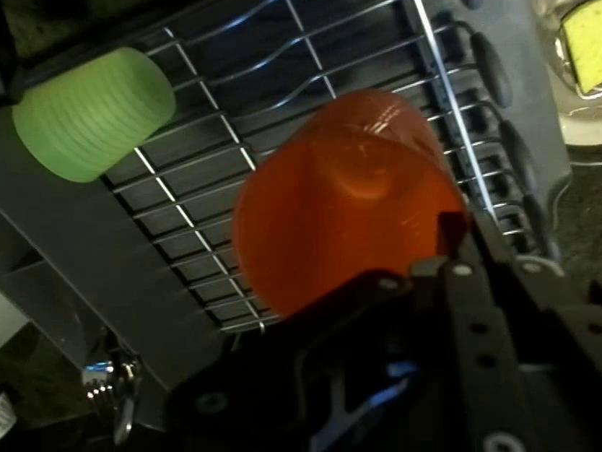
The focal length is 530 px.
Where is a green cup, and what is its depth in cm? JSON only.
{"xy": [92, 113], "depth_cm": 35.5}
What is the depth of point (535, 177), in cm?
44.4
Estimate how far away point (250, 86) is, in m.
0.41
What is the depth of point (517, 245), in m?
0.48
